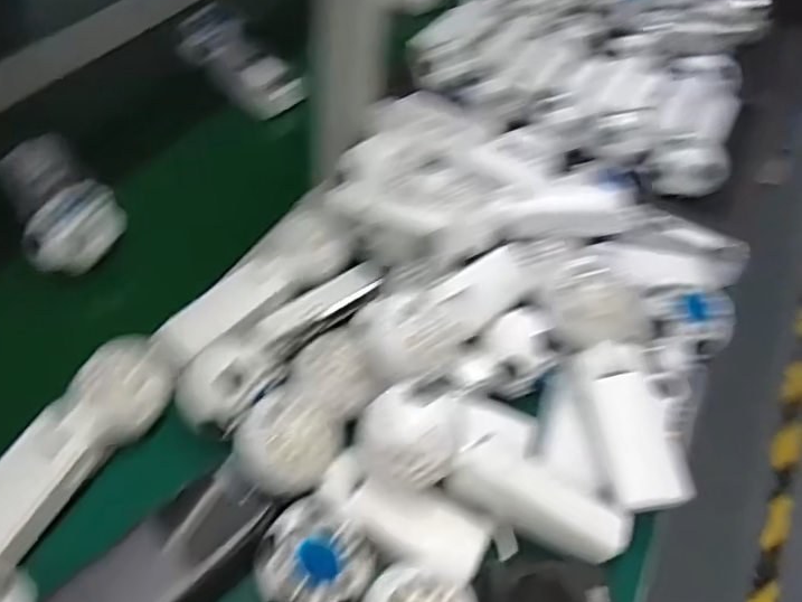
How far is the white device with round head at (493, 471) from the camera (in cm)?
42.7
